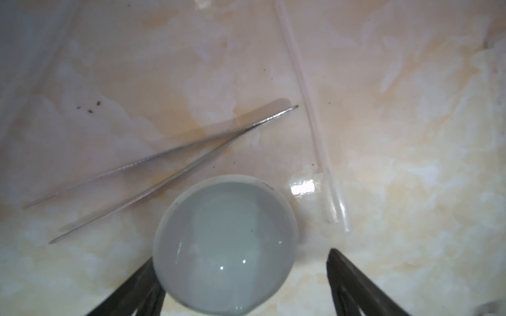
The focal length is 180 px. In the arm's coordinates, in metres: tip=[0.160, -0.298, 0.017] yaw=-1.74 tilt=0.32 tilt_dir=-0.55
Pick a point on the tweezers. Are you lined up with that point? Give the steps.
Tweezers: pixel (179, 174)
Where the gripper would land: (244, 259)
Error right in the image: about -0.033 m
Error up in the image: about 0.041 m
Image right, in the arm's axes = (cos(yaw), sin(yaw)) = (cos(-1.74), sin(-1.74)) = (-0.168, -0.986)
Image up, in the arm's axes = (-sin(yaw), cos(yaw)) = (0.986, -0.168)
Move = error right * image right + error up * image up = -0.033 * (-0.168, -0.986) + 0.041 * (0.986, -0.168) = (0.046, 0.026) m
New position = tip + move = (0.160, -0.298) + (0.046, 0.026) = (0.206, -0.272) m
Distance to move = sqrt(0.046^2 + 0.026^2) = 0.053 m
Lined up (within 0.02 m)? 0.053 >= 0.02, so no
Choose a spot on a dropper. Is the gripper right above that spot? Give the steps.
Dropper: pixel (315, 131)
Where the gripper would land: (244, 259)
Error right in the image: about 0.041 m
Error up in the image: about 0.063 m
Image right, in the arm's axes = (cos(yaw), sin(yaw)) = (cos(-1.74), sin(-1.74)) = (-0.168, -0.986)
Image up, in the arm's axes = (-sin(yaw), cos(yaw)) = (0.986, -0.168)
Move = error right * image right + error up * image up = 0.041 * (-0.168, -0.986) + 0.063 * (0.986, -0.168) = (0.055, -0.051) m
New position = tip + move = (0.160, -0.298) + (0.055, -0.051) = (0.215, -0.349) m
Distance to move = sqrt(0.055^2 + (-0.051)^2) = 0.075 m
Lined up (within 0.02 m)? 0.075 >= 0.02, so no
